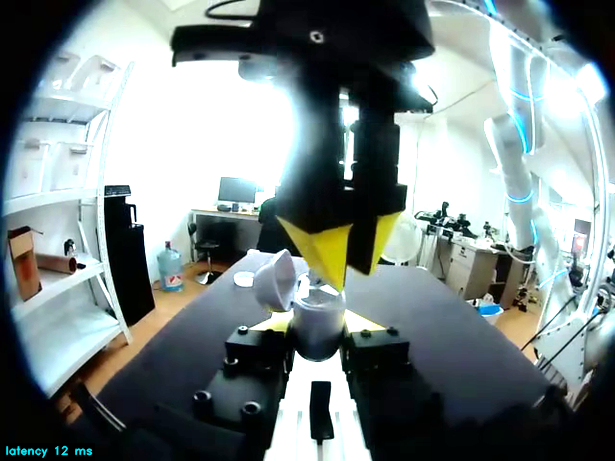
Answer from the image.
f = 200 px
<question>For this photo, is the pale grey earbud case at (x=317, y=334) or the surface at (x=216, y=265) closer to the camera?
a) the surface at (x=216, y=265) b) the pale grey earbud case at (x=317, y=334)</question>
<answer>b</answer>
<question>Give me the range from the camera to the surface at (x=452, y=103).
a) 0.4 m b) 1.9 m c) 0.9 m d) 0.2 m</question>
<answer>b</answer>
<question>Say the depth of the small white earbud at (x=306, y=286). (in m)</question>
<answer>0.1 m</answer>
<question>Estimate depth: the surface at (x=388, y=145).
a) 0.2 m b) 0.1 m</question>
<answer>b</answer>
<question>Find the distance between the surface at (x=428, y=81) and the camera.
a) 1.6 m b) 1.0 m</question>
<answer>a</answer>
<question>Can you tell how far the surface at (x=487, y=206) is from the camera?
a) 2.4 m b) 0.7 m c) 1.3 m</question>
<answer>a</answer>
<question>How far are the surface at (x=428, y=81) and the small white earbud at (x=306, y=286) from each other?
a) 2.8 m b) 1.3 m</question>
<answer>a</answer>
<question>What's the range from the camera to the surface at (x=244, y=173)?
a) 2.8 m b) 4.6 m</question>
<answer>a</answer>
